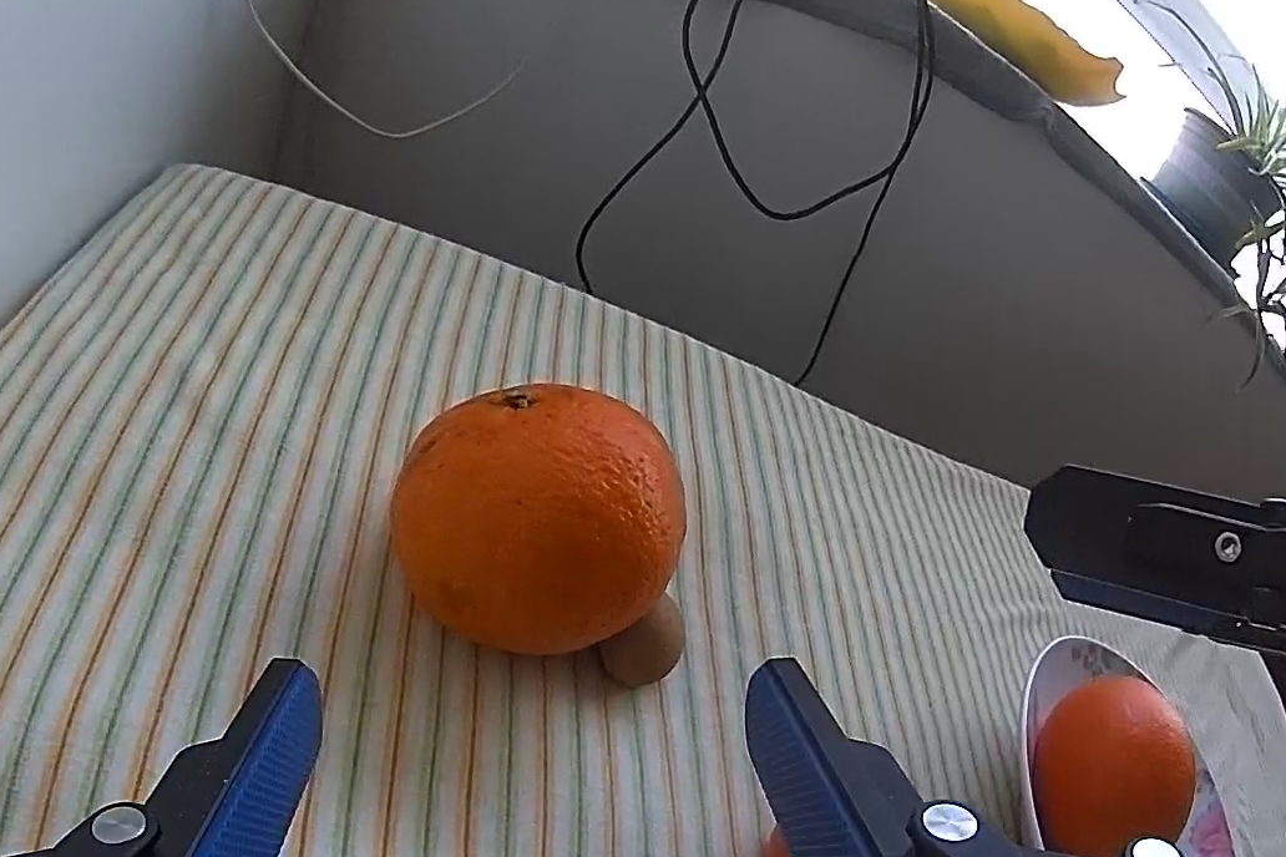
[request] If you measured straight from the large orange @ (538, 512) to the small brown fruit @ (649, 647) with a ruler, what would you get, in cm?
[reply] around 5.7cm
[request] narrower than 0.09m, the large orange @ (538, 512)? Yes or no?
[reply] yes
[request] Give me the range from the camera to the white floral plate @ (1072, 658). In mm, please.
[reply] around 243mm
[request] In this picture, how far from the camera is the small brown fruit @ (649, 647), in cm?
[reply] around 19.3cm
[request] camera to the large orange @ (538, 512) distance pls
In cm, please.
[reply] around 16.1cm
